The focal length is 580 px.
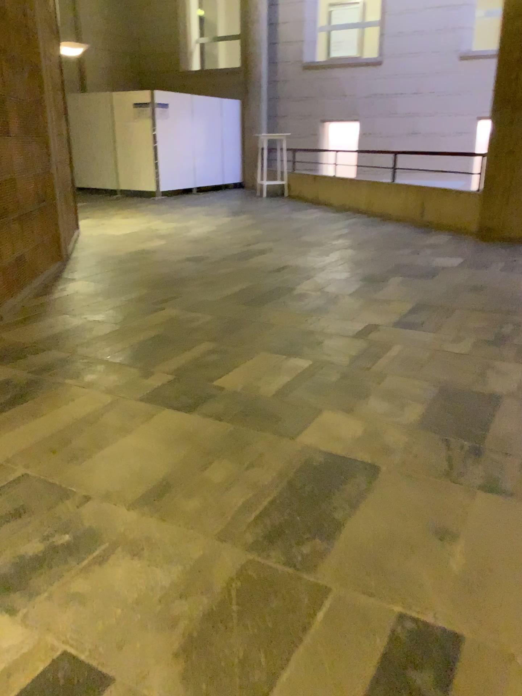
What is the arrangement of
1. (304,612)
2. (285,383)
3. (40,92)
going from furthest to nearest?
(40,92) > (285,383) > (304,612)

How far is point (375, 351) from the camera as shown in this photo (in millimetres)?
3006

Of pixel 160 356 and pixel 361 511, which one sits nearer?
pixel 361 511

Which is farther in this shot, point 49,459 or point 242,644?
point 49,459

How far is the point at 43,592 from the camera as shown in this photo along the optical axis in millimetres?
1397

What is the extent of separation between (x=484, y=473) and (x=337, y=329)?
5.12ft

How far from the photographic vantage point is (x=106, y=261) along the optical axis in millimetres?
4988

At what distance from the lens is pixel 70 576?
1.45 meters

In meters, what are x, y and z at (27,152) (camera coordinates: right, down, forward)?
(-1.60, -1.30, 3.98)

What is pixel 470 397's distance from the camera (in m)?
2.46

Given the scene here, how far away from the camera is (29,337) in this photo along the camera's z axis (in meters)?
3.25

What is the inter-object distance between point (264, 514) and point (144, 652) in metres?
0.55

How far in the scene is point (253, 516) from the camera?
169cm

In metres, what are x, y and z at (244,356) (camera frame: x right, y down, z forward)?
(-0.08, 0.08, 2.94)

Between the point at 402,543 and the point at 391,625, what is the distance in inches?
11.7

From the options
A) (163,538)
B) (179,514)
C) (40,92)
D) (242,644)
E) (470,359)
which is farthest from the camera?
(40,92)

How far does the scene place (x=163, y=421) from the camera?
2.27 metres

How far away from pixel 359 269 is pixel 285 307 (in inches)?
50.0

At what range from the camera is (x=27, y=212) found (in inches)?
159

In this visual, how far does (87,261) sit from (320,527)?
12.9ft

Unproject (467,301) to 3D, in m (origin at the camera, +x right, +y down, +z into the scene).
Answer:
(1.40, -0.26, 3.90)

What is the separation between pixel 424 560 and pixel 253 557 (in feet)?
1.47

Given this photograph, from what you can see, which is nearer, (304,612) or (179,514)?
(304,612)
